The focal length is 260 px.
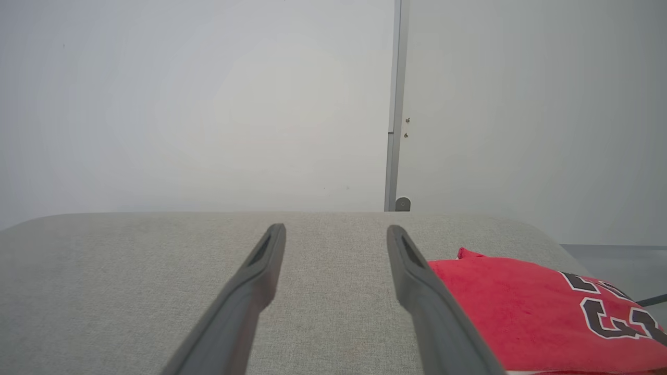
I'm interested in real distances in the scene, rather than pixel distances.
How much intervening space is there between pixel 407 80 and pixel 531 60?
30.5 centimetres

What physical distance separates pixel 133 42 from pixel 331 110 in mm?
472

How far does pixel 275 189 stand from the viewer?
0.715 meters

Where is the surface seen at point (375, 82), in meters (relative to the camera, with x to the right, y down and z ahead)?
(0.097, -0.235, 0.581)

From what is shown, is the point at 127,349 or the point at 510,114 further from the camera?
the point at 510,114

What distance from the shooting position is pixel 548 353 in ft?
0.679

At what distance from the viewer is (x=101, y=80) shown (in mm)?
603

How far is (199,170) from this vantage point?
699mm

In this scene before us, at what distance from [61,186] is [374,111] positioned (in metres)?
0.941

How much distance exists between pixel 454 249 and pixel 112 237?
55.2 centimetres

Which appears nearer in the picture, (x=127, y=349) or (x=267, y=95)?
(x=127, y=349)

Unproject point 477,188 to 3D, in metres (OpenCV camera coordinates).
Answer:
(0.431, 0.006, 0.765)

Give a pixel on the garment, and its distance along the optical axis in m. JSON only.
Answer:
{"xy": [526, 307], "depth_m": 0.243}

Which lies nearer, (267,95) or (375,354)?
(375,354)

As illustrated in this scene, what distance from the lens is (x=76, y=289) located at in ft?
1.042

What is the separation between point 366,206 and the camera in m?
0.726

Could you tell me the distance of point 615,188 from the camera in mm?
724

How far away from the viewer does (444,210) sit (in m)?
0.804
